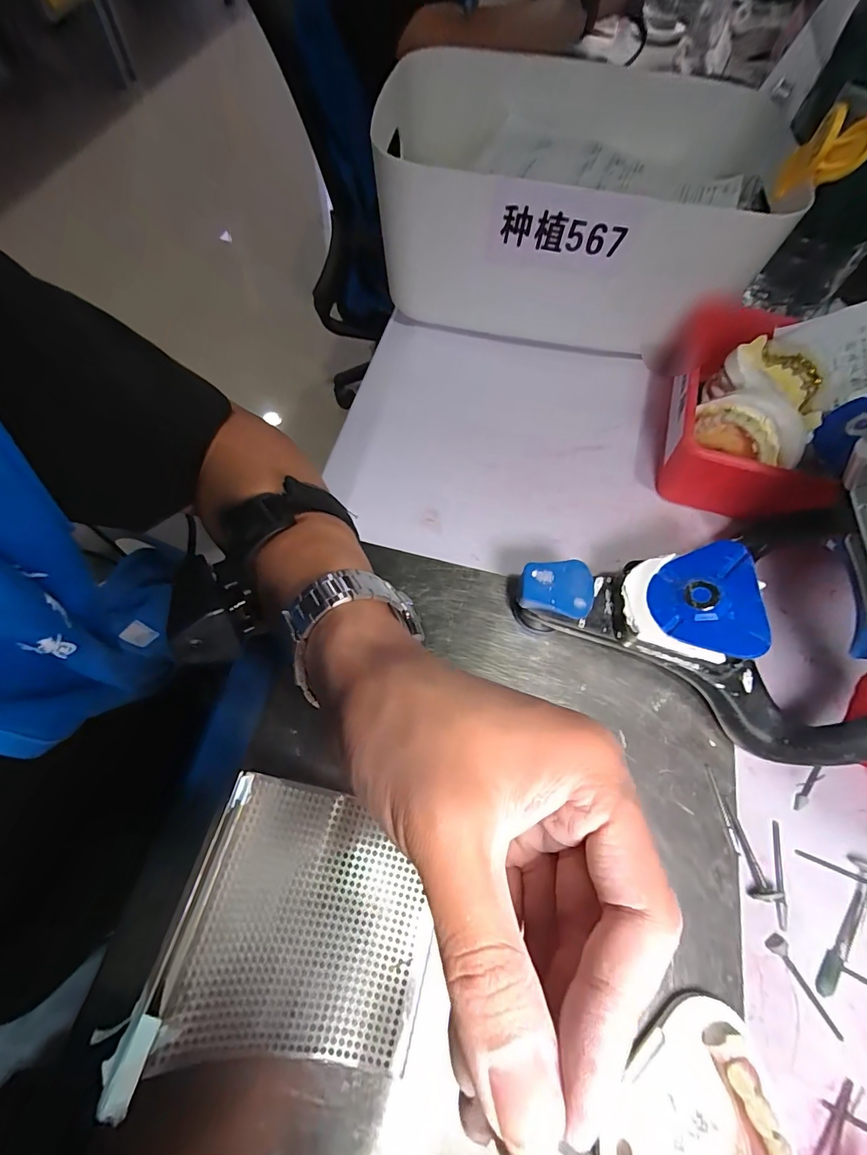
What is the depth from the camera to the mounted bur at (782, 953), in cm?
22.1
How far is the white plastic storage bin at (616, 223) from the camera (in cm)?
39.1
